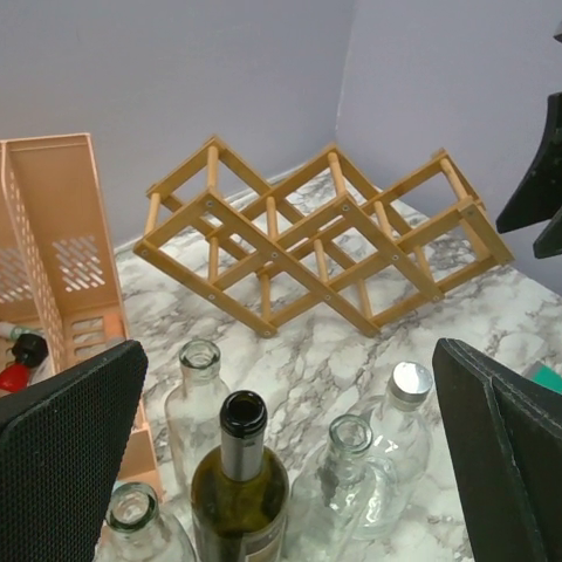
| L/R of the bottle at (240,486) w.r.t. gripper | left |
| forward reach from the fingertips to the bottle at (240,486) (cm) | 3.8 |
